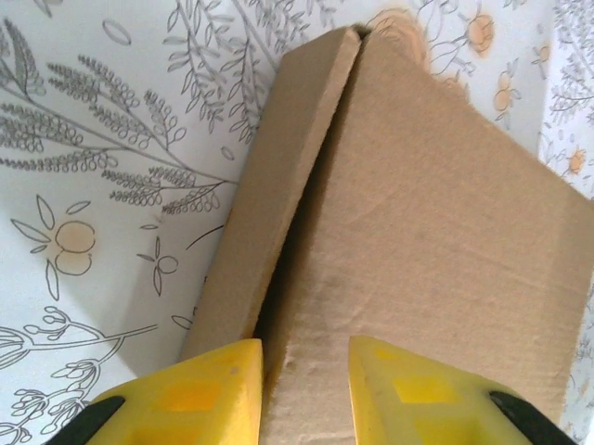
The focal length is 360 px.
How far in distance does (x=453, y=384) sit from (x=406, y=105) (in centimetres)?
7.5

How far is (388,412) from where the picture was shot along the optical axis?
2.31 inches

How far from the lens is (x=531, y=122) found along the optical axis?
214 millimetres

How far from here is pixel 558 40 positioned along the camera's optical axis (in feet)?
0.681

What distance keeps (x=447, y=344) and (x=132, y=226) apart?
0.388ft

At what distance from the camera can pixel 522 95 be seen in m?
0.203

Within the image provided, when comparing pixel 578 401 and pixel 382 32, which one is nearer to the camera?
pixel 382 32

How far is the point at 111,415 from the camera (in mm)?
59

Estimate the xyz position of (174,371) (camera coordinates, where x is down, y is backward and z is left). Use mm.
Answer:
(30, -74, 26)

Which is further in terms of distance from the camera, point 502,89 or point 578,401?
point 578,401

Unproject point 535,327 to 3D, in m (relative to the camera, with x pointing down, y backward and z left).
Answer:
(0.049, -0.167, -0.109)

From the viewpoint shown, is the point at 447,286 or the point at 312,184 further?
the point at 447,286

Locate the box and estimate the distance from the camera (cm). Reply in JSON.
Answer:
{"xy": [427, 232], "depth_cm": 11.7}

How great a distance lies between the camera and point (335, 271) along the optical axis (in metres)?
0.099

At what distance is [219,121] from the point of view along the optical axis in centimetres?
12.3

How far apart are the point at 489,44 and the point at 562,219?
3.68 inches

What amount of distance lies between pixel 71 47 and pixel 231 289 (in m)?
0.081

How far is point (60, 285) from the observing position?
11.1cm
